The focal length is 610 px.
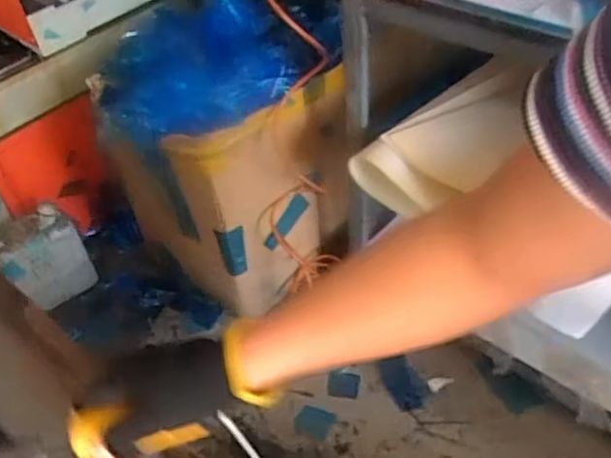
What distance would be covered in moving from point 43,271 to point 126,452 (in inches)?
43.37

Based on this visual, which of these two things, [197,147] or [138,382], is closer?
[138,382]

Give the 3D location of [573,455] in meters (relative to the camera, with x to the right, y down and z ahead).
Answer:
(0.537, 0.454, 1.236)

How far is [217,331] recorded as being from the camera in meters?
1.52

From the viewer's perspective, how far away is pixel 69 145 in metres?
1.47

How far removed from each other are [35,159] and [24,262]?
24.9 cm

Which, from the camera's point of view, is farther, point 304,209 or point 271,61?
point 304,209

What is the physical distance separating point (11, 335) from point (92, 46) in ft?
3.09

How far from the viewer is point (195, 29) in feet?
4.03

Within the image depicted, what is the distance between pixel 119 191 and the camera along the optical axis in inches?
64.55

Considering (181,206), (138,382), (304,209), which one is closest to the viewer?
(138,382)

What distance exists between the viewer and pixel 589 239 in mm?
296

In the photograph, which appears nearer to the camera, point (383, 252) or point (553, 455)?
point (383, 252)

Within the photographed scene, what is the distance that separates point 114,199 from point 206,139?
2.097 feet

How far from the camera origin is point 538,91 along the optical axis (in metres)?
0.26

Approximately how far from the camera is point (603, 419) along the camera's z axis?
3.830 feet

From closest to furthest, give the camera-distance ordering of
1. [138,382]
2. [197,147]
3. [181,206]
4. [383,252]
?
[383,252] < [138,382] < [197,147] < [181,206]

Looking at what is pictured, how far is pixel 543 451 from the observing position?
4.097 feet

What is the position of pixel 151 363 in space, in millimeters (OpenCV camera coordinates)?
(-115, 100, 448)

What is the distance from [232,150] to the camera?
115.4 centimetres

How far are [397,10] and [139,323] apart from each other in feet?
3.21

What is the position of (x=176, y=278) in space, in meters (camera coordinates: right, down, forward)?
(-0.338, 0.130, 1.577)

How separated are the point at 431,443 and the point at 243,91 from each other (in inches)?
31.98
